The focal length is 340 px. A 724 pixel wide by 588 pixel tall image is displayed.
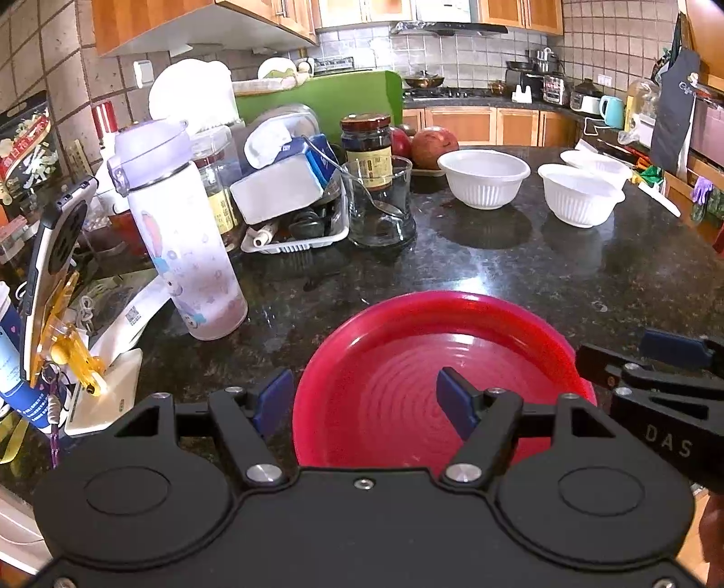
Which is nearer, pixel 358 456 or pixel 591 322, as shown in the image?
pixel 358 456

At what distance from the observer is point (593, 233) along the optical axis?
35.7 centimetres

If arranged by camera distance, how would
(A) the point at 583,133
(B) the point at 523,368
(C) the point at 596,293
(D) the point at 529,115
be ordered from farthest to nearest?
(D) the point at 529,115, (A) the point at 583,133, (C) the point at 596,293, (B) the point at 523,368

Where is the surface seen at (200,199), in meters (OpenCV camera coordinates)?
(-0.124, -0.072, 0.231)

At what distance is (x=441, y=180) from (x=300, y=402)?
433 millimetres

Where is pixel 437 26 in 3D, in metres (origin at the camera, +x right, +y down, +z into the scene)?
(0.566, -2.034, 1.929)

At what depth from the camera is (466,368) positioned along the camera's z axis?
0.714 ft

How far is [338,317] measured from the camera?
29.1 centimetres

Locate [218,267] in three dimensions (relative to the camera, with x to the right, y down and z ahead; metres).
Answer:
(-0.118, -0.022, 0.260)

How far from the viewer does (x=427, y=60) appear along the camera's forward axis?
2400mm

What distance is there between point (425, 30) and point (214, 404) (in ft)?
9.38

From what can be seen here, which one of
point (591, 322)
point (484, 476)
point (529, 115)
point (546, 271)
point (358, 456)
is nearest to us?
point (484, 476)

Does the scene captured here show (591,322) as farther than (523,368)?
Yes

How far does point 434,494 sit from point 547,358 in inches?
7.37

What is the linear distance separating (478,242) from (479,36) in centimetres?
301.8

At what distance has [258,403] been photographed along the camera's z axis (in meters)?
0.10

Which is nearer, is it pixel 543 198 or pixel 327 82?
pixel 543 198

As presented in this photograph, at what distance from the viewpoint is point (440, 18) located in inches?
75.88

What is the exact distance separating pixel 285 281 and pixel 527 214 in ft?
1.04

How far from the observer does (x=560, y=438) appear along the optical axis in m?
0.07

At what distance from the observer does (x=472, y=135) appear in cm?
232.4

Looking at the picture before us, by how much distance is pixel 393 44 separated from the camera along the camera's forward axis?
7.563 feet

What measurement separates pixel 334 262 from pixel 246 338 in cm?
12.6
